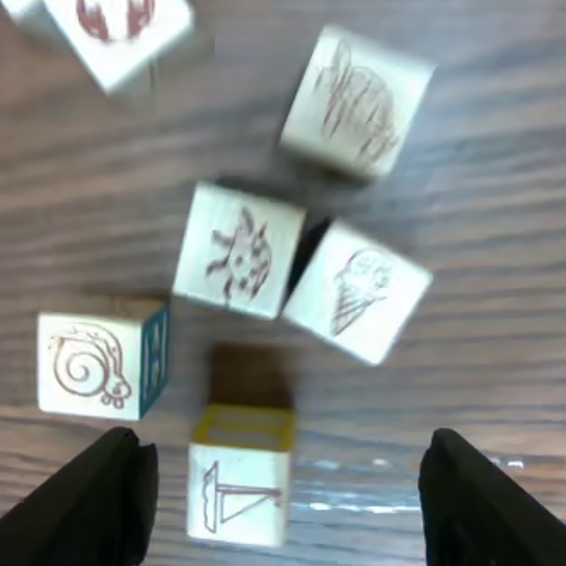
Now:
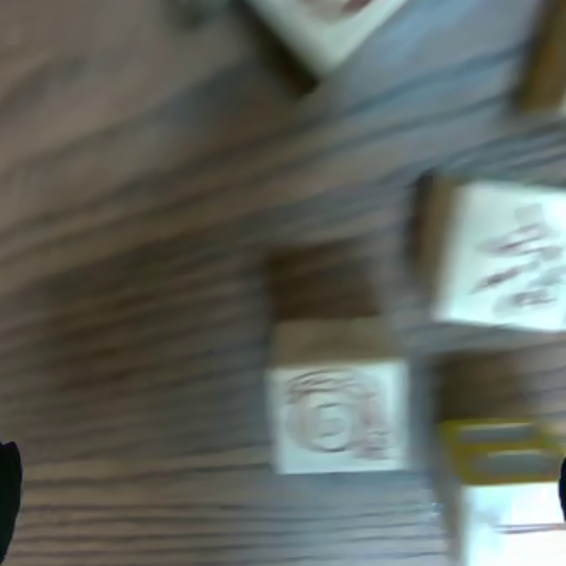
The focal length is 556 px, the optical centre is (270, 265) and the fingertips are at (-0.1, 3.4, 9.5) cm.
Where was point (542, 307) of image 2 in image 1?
[250, 294]
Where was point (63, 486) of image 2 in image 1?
out of view
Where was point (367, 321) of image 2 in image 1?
[150, 302]
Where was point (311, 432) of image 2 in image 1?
[67, 375]
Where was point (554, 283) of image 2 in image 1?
[262, 275]
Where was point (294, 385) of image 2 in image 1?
[55, 332]
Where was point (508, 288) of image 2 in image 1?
[226, 274]
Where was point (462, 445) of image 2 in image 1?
[212, 421]
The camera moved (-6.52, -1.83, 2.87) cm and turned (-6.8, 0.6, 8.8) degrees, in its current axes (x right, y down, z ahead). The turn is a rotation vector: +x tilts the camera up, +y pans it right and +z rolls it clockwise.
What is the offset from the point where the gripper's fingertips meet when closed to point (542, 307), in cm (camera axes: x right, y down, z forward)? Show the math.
Match in image 1: (250, 294)
Lens distortion: small
Without the rotation = (250, 294) rotated by (6.8, -0.6, -8.8) degrees = (244, 231)
Disparity in x = 244 - 542 = -298 px
Pixels from centre = 244 - 270 = -26 px
Depth = (focal length * move right - pixels from centre * move ahead) / disparity = (556 * (-6.52) - (-26) * 2.87) / (-298) = (-3625.12 - (-74.62)) / (-298) = -3550.5 / (-298) = 11.9 cm
Right of the camera = (x - centre x) * depth / focal length = (542 - 270) * 11.9 / 556 = 5.8 cm
Down from the camera = (y - centre y) * depth / focal length = (307 - 265) * 11.9 / 556 = 0.9 cm
From the fingertips = (right, down, depth) - fingertips = (5.8, 0.9, 11.9) - (-0.1, 3.4, 9.5) = (5.9, -2.5, 2.4) cm
If I closed now, would that point be between the fingertips? no
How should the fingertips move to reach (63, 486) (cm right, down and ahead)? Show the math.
Match in image 1: out of view, so can't triangulate
Depth ≈ 17.5 cm
Right of the camera = (x - centre x) * depth / focal length = (63 - 270) * 17.5 / 556 = -6.5 cm
Down from the camera = (y - centre y) * depth / focal length = (486 - 265) * 17.5 / 556 = 7.0 cm
From the fingertips = (right, down, depth) - fingertips = (-6.5, 7.0, 17.5) - (-0.1, 3.4, 9.5) = (-6.4, 3.6, 8.0) cm
If I closed now, would that point be between the fingertips? no
